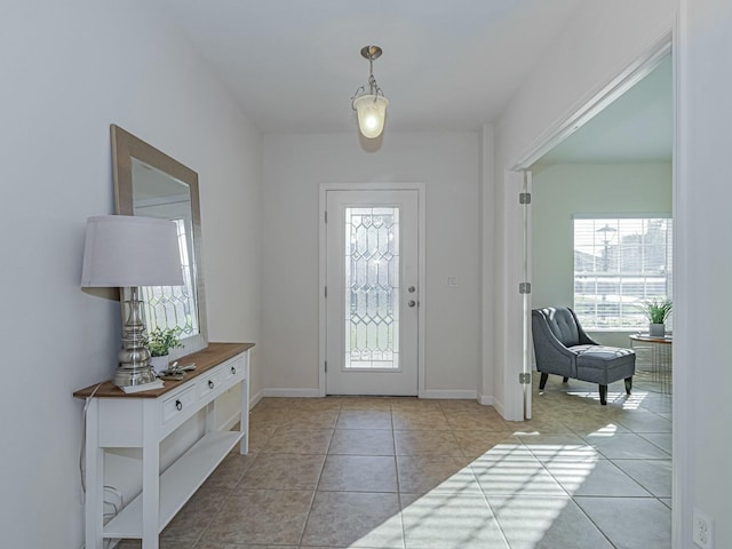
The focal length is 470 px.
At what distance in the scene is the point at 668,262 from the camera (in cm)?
588

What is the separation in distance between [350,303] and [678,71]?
11.0ft

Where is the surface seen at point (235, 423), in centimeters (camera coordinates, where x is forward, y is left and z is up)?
(368, 104, -118)

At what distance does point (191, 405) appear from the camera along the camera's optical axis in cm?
210

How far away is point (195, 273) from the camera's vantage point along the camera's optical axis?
9.07 feet

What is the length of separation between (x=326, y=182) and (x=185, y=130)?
6.37 feet

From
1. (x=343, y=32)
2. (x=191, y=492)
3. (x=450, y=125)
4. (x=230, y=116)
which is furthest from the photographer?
(x=450, y=125)

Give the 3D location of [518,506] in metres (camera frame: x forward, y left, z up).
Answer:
(2.40, -0.79, -1.19)

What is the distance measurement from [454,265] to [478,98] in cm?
156

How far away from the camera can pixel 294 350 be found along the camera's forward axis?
181 inches

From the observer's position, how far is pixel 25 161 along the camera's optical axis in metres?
1.49

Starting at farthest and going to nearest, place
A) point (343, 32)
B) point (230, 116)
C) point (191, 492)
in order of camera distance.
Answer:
point (230, 116)
point (343, 32)
point (191, 492)

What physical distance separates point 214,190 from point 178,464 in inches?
70.8

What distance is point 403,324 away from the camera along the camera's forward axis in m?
4.55

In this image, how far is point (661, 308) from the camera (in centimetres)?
535

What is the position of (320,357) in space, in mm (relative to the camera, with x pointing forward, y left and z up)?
(4598, 446, -818)

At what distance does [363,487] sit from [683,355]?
1.75m

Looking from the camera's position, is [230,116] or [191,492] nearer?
[191,492]

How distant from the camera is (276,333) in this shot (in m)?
4.62

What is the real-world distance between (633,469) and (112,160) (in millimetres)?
3320

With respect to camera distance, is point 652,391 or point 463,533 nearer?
point 463,533

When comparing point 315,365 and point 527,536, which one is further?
point 315,365

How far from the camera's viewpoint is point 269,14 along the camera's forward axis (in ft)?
8.20
